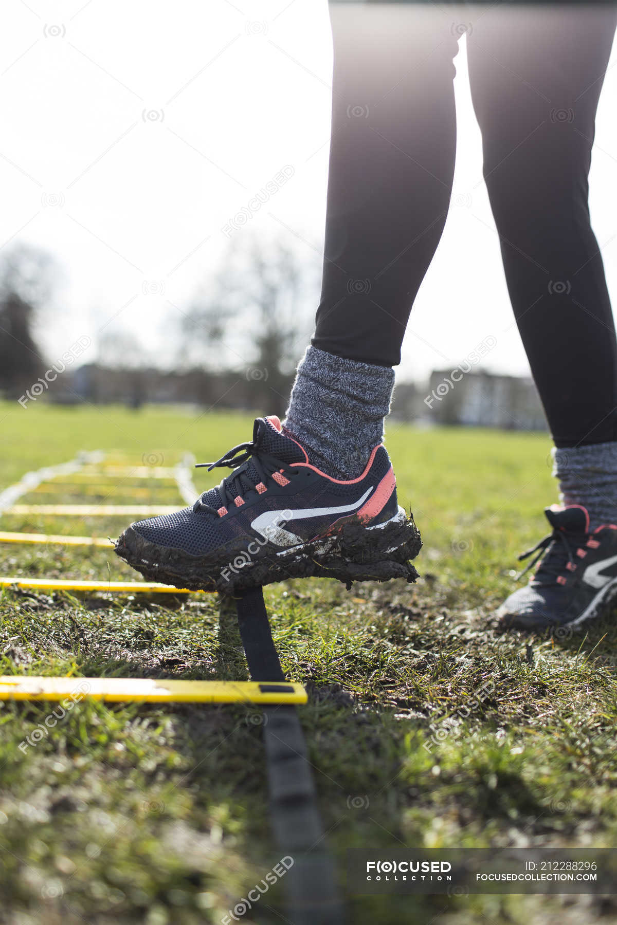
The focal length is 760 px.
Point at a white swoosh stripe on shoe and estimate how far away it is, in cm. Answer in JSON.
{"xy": [300, 513], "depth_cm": 66.8}
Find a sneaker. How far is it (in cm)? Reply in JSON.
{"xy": [279, 523], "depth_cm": 66.4}
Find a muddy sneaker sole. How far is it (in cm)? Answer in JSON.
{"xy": [284, 563], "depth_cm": 66.4}
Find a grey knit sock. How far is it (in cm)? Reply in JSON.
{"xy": [339, 411], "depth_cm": 69.2}
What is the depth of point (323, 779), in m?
0.502
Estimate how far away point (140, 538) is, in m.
0.656
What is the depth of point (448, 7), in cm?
67.0
